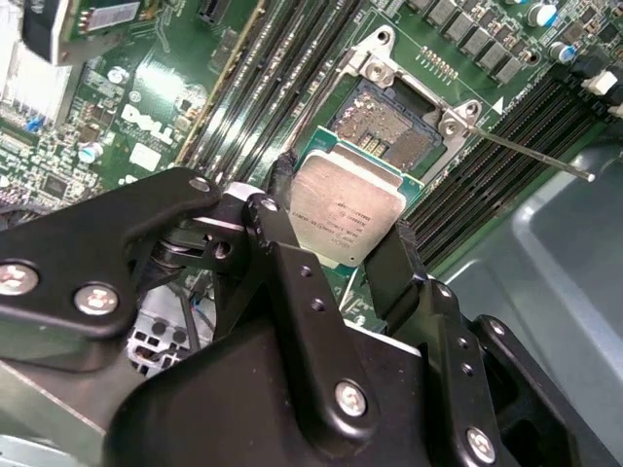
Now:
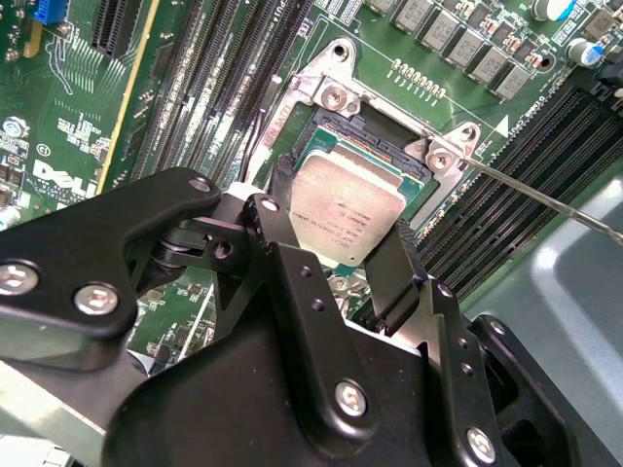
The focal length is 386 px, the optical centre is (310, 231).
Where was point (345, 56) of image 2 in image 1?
[386, 41]
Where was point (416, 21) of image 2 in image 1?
[442, 18]
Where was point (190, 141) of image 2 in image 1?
[257, 98]
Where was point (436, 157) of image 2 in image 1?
[447, 125]
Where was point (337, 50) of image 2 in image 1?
[380, 35]
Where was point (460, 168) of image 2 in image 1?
[464, 136]
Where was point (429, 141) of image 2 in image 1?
[443, 112]
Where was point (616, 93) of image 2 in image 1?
[582, 84]
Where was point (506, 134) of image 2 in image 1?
[500, 112]
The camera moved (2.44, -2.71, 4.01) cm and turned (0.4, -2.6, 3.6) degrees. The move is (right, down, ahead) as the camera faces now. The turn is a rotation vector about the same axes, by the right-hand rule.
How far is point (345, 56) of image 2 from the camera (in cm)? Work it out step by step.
Match in image 1: (386, 41)
Lens distortion: small
With the camera's turn undone = (386, 41) rotated by (-0.4, 2.6, -3.6) degrees = (392, 38)
Shift in x = 392 - 345 = 47 px
Pixels from centre = 392 - 310 = 82 px
Depth = (focal length * move right - pixels from centre * move ahead) / shift = (386 * 2.44 - 82 * 4.01) / 47 = (941.84 - 328.82) / 47 = 613.02 / 47 = 13.0 cm
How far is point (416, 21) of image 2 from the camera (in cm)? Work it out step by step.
Match in image 1: (442, 18)
Lens distortion: small
With the camera's turn undone = (442, 18) rotated by (-0.4, 2.6, -3.6) degrees = (447, 10)
Shift in x = 447 - 416 = 31 px
Pixels from centre = 447 - 310 = 137 px
Depth = (focal length * move right - pixels from centre * move ahead) / shift = (386 * 2.44 - 137 * 4.01) / 31 = (941.84 - 549.37) / 31 = 392.47 / 31 = 12.7 cm
